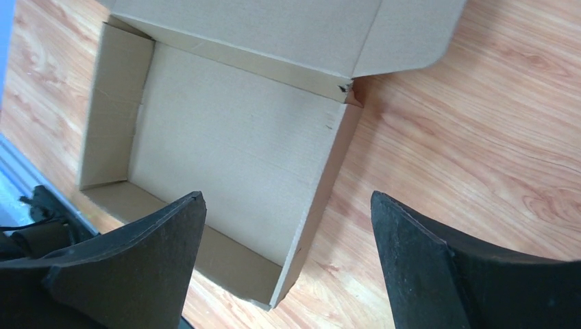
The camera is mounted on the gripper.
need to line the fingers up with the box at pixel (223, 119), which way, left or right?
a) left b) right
a) left
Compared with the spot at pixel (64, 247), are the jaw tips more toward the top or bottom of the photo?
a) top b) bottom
a) top
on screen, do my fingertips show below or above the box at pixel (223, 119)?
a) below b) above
a) below
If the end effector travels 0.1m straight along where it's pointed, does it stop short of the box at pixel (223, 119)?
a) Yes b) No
a) Yes
